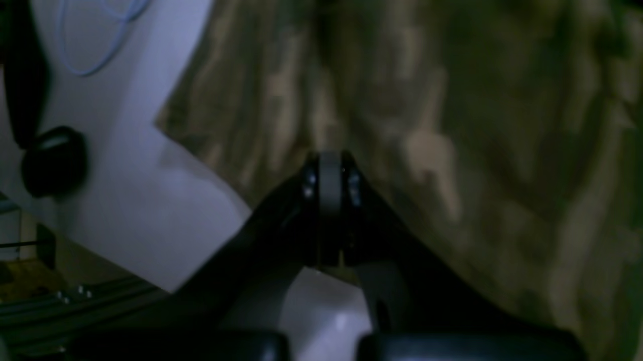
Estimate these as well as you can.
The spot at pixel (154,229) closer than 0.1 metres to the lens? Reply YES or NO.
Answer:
NO
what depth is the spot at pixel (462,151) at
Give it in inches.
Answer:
4.7 inches.
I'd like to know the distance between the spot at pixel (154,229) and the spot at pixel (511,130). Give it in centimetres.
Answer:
27.8 centimetres
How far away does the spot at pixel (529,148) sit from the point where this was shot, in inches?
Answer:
Roughly 4.2 inches from the viewpoint.
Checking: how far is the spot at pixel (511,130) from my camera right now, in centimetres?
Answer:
It's roughly 11.0 centimetres from the lens.
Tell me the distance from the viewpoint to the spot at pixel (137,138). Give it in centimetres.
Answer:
It's roughly 26.2 centimetres from the lens.
